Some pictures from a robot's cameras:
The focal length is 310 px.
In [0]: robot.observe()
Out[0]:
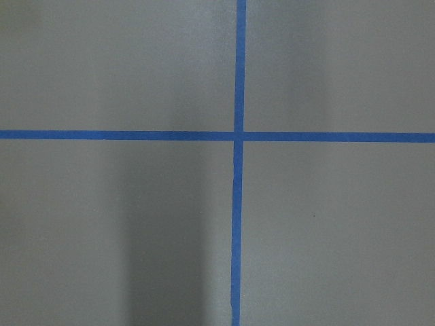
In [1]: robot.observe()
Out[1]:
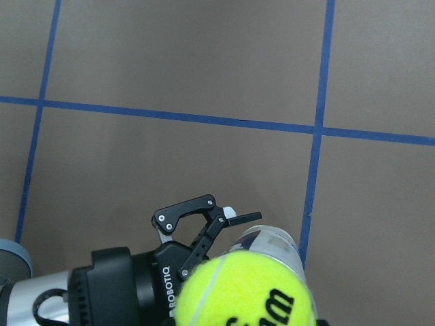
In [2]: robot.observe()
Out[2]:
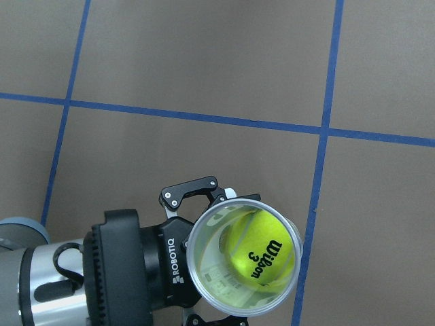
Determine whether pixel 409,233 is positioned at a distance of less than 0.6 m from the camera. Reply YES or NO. YES
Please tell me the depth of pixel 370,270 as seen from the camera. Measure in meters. Around 0.380 m
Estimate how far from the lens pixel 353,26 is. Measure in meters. Around 0.415 m
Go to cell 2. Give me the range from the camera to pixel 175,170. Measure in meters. Around 0.454 m
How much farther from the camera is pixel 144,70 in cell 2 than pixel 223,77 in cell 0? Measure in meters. 0.143 m
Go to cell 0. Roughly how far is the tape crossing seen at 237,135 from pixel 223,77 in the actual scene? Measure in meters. Around 0.066 m
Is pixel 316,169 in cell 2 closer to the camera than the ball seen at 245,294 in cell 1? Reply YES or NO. NO
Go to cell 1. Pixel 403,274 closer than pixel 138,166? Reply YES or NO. YES
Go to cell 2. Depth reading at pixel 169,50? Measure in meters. Around 0.476 m
